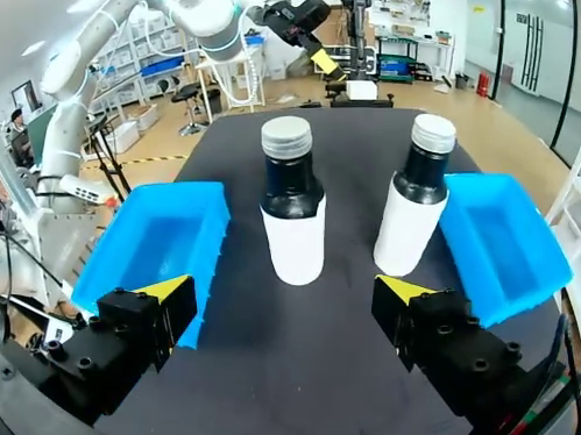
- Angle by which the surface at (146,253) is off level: 3 deg
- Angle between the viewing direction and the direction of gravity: 43 deg
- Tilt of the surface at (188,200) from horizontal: 83 deg
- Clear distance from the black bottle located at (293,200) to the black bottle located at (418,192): 6.6 cm
